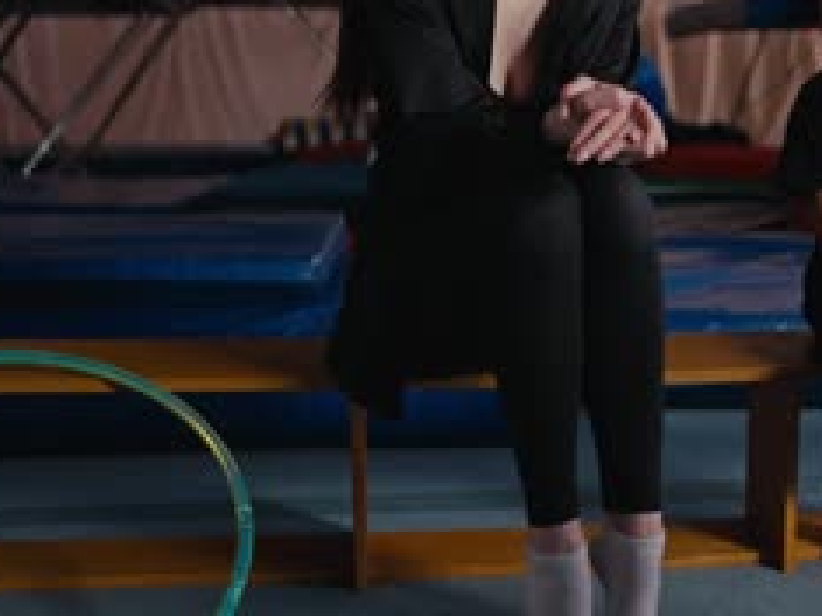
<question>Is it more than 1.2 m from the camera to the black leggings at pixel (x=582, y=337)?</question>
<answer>yes</answer>
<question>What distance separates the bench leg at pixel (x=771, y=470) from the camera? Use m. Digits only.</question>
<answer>3.073</answer>
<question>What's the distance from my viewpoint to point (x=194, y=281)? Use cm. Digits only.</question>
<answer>348.2</answer>
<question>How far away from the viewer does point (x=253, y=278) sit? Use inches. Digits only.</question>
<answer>137.6</answer>
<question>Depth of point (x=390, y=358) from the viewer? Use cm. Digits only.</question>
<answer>285.1</answer>
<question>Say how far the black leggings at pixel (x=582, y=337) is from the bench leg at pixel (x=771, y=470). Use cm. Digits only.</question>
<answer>44.7</answer>
